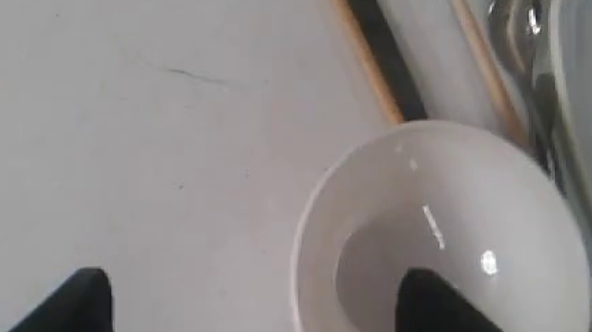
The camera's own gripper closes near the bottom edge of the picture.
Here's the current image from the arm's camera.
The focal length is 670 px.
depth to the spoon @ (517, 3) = 31.8 centimetres
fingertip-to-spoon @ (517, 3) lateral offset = right 12.4 centimetres
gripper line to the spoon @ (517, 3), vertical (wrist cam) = up 1.9 centimetres
